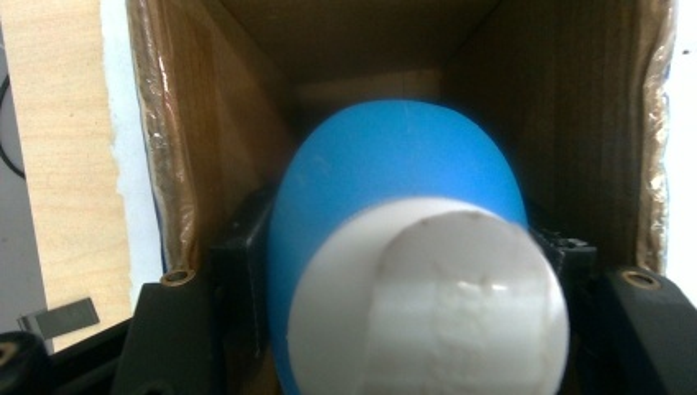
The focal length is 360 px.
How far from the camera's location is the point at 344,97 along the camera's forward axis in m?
0.227

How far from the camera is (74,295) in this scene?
26.8 centimetres

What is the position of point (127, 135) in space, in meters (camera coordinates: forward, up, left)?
(0.244, 0.043, 0.152)

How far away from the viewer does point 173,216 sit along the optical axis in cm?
7.0

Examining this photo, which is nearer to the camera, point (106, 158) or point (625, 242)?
point (625, 242)

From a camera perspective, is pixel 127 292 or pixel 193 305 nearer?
pixel 193 305

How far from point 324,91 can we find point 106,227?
18.9 centimetres

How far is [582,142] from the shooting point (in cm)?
9.0

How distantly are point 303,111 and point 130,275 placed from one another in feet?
0.572

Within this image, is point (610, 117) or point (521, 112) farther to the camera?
point (521, 112)

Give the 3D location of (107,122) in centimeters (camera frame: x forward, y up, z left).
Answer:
(25.3, 5.4, 17.2)

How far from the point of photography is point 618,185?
0.260 feet

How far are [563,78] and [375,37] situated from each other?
0.086 m

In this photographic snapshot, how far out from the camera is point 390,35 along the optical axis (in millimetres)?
156

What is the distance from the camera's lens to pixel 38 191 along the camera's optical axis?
26.4cm

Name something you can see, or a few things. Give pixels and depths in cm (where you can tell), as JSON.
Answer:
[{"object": "box", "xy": [204, 140], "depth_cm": 9.1}, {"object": "blue bottle", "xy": [395, 214]}]

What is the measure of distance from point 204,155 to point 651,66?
9.8cm

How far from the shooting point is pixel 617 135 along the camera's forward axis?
78 mm
